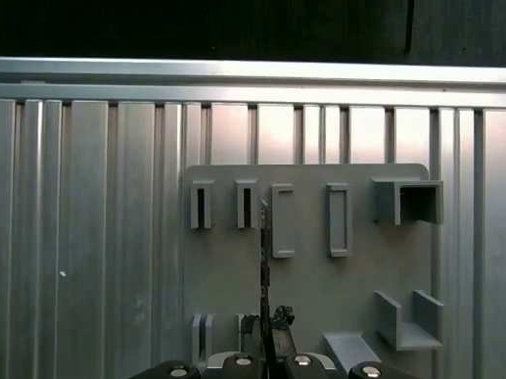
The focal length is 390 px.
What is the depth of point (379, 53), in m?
1.166
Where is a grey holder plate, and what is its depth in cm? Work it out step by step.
Location: (336, 257)
Endpoints: (184, 271), (431, 271)
Size in pixels = 431 - 184 = 247 px
Physical size ≈ 20.9 cm
Distance from the camera = focal length * physical size / size in pixels = 390 * 20.9 / 247 = 33.0 cm
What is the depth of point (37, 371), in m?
0.323
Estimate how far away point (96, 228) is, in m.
0.326
